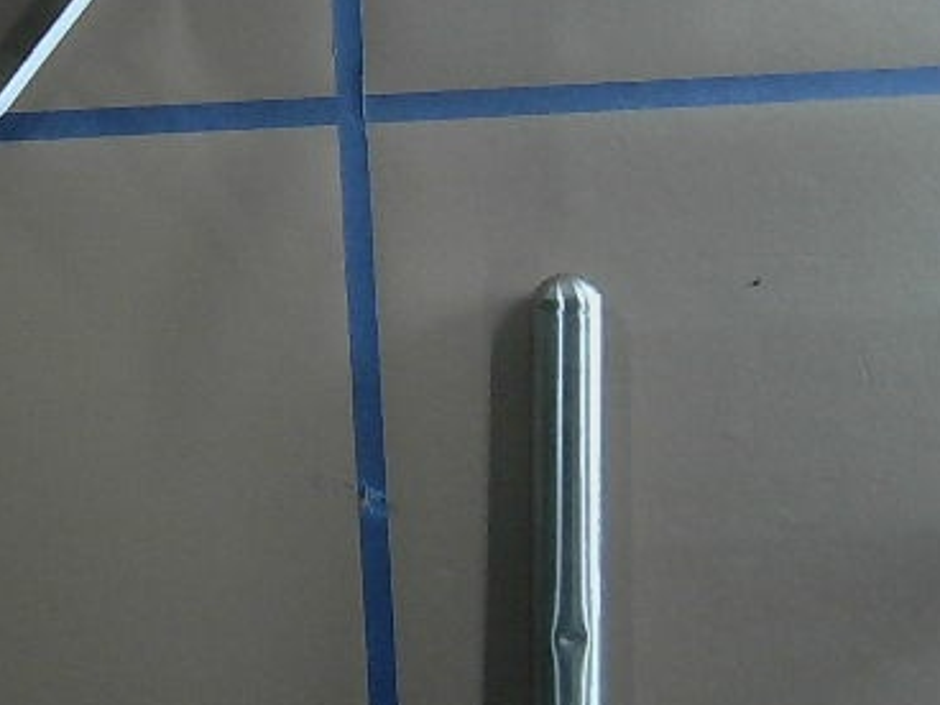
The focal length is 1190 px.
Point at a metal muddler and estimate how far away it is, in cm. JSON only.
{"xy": [568, 315], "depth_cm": 39.2}
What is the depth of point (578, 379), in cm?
39.4
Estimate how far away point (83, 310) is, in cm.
40.3
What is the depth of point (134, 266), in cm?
40.4
